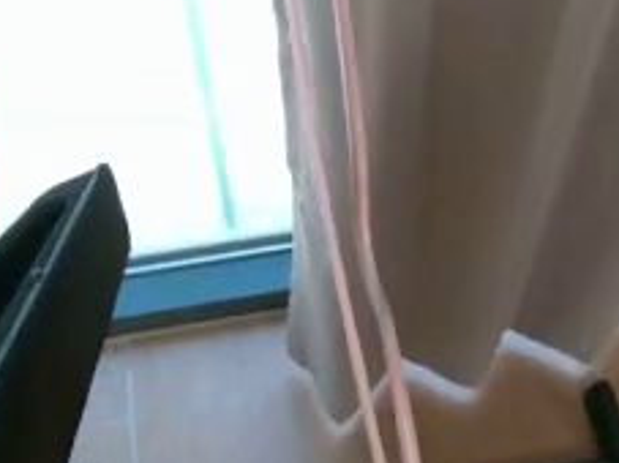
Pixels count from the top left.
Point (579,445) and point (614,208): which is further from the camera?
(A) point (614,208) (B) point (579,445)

B

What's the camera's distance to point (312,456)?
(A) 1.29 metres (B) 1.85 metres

A

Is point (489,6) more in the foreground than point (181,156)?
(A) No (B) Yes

B

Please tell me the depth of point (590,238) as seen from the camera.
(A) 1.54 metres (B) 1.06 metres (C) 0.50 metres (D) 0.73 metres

B

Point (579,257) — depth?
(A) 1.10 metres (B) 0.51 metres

A

